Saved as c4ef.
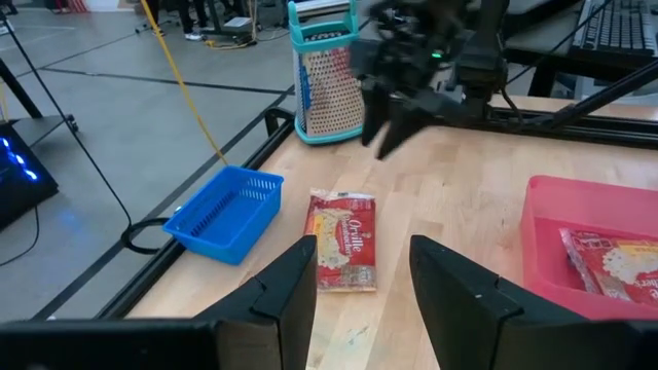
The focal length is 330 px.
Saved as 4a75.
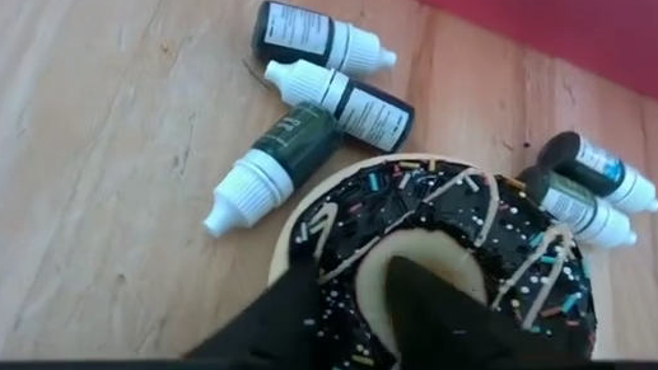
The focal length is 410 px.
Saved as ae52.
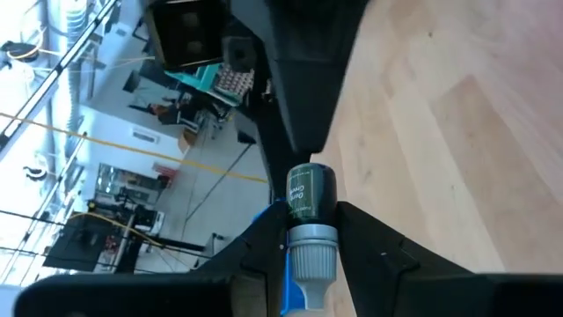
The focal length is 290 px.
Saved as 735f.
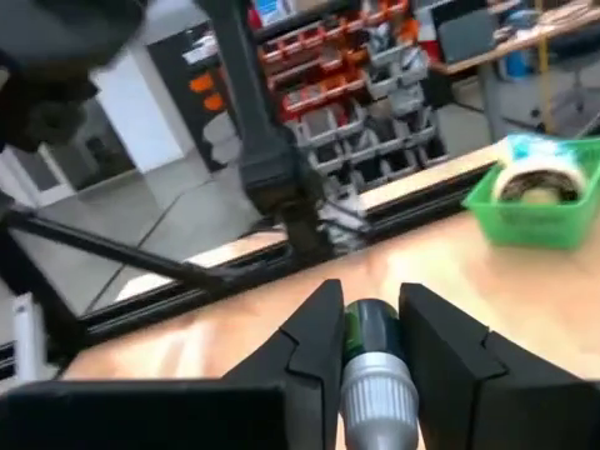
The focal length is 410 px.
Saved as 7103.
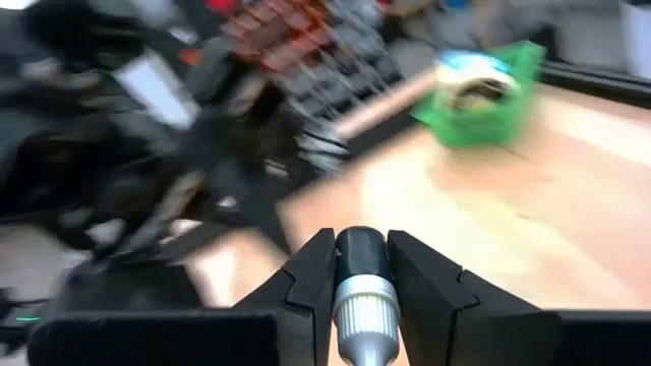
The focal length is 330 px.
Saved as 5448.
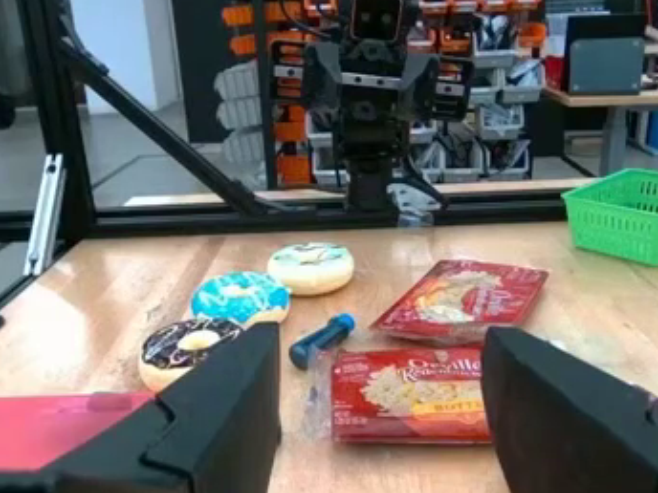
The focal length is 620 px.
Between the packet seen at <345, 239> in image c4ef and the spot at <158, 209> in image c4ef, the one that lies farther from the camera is the spot at <158, 209> in image c4ef.
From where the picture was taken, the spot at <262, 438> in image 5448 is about 8.8 centimeters away.
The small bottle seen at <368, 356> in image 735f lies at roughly 8.0 centimeters from the camera.
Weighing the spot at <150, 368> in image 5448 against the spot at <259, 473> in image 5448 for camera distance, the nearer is the spot at <259, 473> in image 5448.
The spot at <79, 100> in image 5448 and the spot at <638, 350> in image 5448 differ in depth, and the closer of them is the spot at <638, 350> in image 5448.
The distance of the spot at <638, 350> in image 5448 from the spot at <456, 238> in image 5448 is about 26.8 centimeters.
